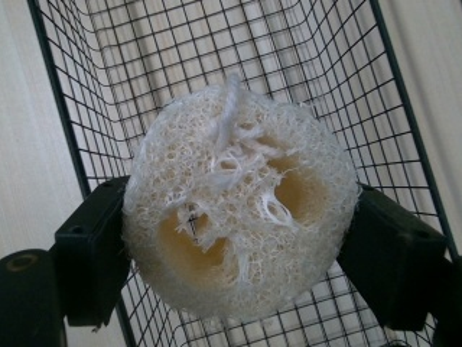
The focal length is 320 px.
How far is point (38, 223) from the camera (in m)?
0.218
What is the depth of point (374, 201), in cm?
7.5
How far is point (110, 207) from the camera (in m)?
0.077
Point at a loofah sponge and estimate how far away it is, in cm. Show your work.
Pixel: (243, 191)
Opposite edges: (193, 313), (276, 103)
Size in pixels = √((276 - 193)² + (313 - 103)²) = 226 px
True size ≈ 4.9 cm
Depth = focal length × true size / size in pixels = 320 × 4.9 / 226 = 6.9 cm
